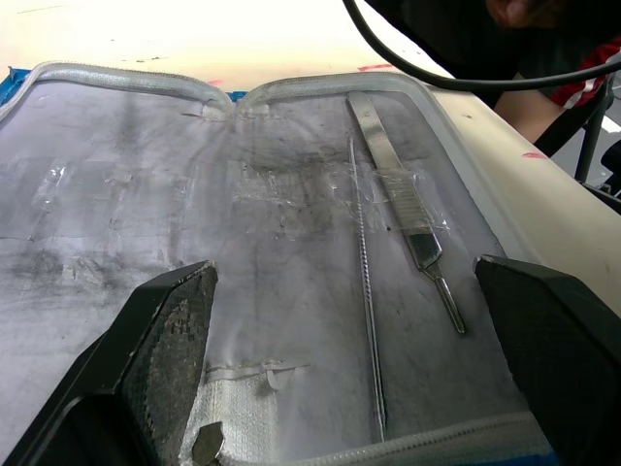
[INFO] measured depth of point (575, 343): 6.3 centimeters
[INFO] point (452, 92) camera depth: 18.7 centimeters
[INFO] point (532, 312) observed depth: 7.5 centimeters
